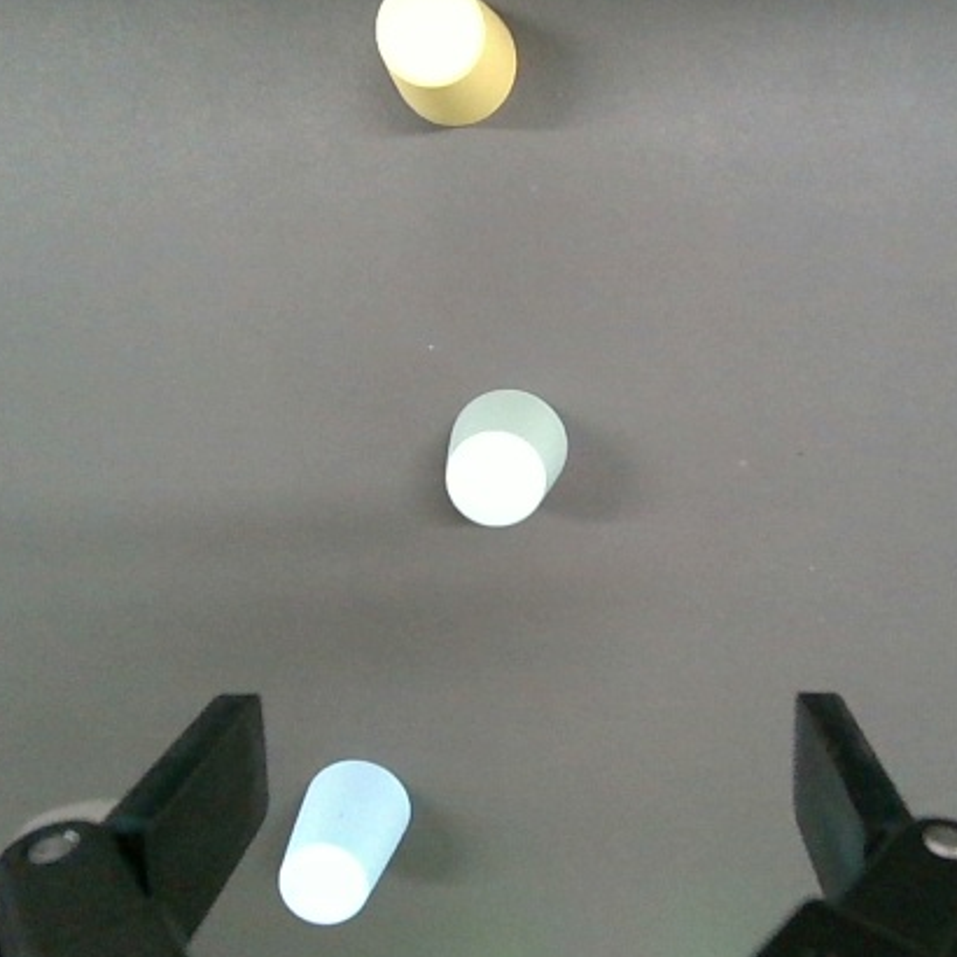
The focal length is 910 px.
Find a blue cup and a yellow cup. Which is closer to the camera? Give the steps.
Blue cup: pixel (346, 843), depth ≈ 56.8 cm
Yellow cup: pixel (442, 50), depth ≈ 46.7 cm
Depths: 46.7 < 56.8
Answer: yellow cup
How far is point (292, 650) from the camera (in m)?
0.627
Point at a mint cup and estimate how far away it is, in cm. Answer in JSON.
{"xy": [505, 460], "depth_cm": 50.5}
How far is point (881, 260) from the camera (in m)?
0.567
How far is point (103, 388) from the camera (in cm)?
59.6
